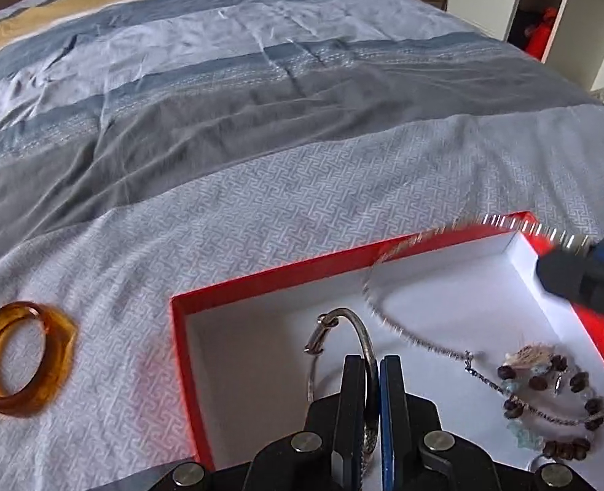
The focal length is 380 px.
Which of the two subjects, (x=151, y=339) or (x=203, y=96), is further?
(x=203, y=96)

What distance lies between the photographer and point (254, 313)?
0.603ft

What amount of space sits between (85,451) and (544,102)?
21.89 inches

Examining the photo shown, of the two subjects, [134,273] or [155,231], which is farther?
[155,231]

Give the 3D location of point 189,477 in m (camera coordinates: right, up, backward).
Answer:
(-0.026, -0.047, -0.066)

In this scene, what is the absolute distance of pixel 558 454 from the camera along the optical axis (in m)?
0.137

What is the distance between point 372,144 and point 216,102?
167 mm

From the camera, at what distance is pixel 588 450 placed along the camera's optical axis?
13.5 cm

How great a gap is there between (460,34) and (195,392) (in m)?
0.677

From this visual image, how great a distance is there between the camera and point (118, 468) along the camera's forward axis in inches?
5.57

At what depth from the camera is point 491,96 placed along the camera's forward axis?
0.380 meters

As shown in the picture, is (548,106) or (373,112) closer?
(373,112)

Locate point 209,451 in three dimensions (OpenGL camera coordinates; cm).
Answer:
(-4.0, -7.9, -13.0)

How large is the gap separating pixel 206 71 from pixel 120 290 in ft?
1.021

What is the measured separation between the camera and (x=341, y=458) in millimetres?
72

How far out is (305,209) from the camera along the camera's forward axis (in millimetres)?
246

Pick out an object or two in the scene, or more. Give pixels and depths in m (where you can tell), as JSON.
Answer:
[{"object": "red box", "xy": [180, 335], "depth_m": 0.154}, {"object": "silver bangle", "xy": [345, 335]}]

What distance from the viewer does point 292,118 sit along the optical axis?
325 mm
